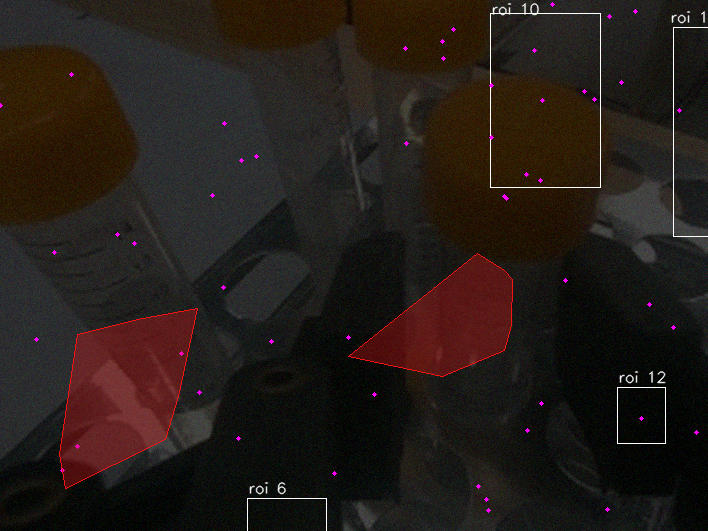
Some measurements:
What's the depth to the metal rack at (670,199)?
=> The depth is 13.7cm.
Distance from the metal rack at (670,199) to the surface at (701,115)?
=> Roughly 152.0cm in a straight line.
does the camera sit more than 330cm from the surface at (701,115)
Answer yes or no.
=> no
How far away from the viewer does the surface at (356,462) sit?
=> Around 7.8cm.
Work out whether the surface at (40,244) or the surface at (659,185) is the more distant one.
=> That would be the surface at (659,185).
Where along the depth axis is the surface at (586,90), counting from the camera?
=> About 151.0cm from the camera.
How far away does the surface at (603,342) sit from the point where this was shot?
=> Roughly 7.7cm.
